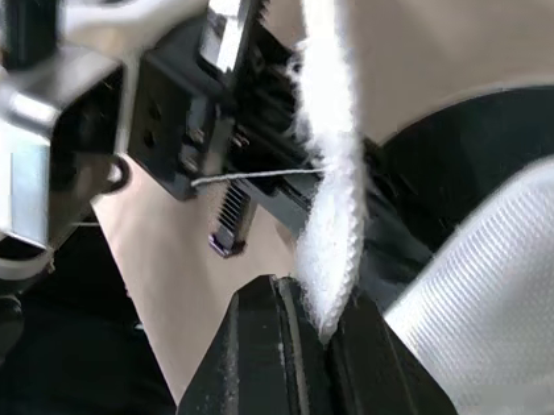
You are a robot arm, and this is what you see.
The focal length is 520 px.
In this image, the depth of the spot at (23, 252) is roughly 24 centimetres.
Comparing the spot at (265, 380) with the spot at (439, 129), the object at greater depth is the spot at (439, 129).
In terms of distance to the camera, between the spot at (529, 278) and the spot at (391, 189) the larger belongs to the spot at (391, 189).
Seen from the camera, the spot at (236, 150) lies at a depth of 16 centimetres.
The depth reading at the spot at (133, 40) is 14 centimetres.
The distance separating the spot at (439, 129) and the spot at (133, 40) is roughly 9 centimetres.
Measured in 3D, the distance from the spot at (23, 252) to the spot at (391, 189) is 18 centimetres.
